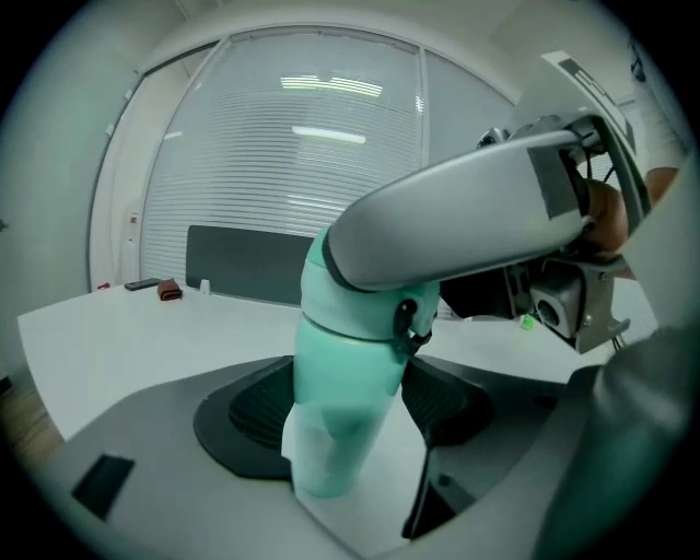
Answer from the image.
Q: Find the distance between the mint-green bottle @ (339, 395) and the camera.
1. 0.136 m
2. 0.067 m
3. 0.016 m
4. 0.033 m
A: 2. 0.067 m
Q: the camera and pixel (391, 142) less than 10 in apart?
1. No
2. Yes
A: 1. No
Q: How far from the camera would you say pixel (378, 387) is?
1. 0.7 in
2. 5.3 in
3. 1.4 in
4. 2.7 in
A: 4. 2.7 in
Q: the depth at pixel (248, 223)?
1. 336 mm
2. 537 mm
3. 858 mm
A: 2. 537 mm
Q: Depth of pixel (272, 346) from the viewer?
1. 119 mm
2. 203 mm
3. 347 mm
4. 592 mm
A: 3. 347 mm
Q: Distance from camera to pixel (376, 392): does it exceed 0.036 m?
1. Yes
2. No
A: 1. Yes
